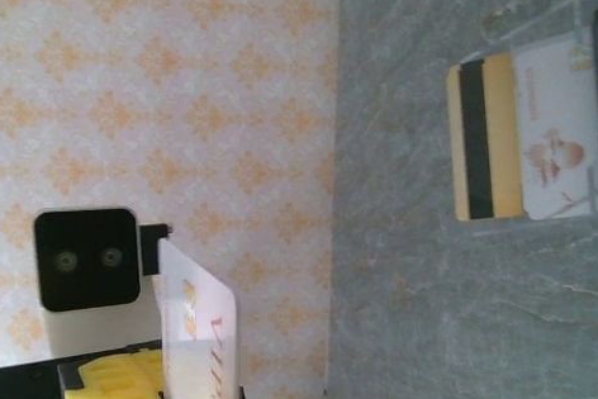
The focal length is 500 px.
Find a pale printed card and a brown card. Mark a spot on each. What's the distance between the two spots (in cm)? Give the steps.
Pale printed card: pixel (556, 127), depth ≈ 23.7 cm
Brown card: pixel (482, 137), depth ≈ 26.8 cm
Gap in the image plane ≈ 2.1 cm
Depth gap = 26.8 - 23.7 = 3.1 cm
Total distance = √(gap in the image plane² + depth gap²) = √(2.1² + 3.1²) = 3.7 cm
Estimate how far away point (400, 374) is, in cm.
48.8
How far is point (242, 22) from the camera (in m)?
0.65
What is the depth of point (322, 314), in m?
0.75
